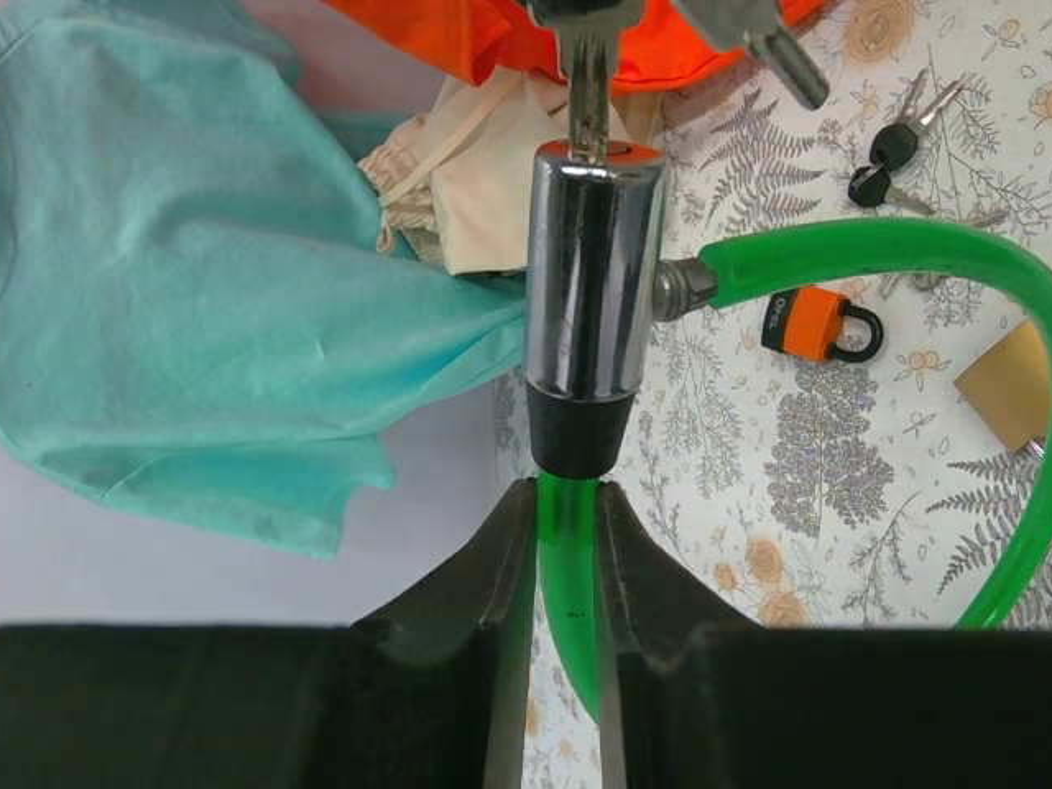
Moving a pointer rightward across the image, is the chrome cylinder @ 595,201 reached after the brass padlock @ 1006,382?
no
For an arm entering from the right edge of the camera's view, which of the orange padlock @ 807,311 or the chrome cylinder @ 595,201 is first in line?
the orange padlock
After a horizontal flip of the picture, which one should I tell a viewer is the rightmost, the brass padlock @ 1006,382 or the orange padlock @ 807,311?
the orange padlock
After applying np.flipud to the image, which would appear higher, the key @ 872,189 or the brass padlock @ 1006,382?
the brass padlock
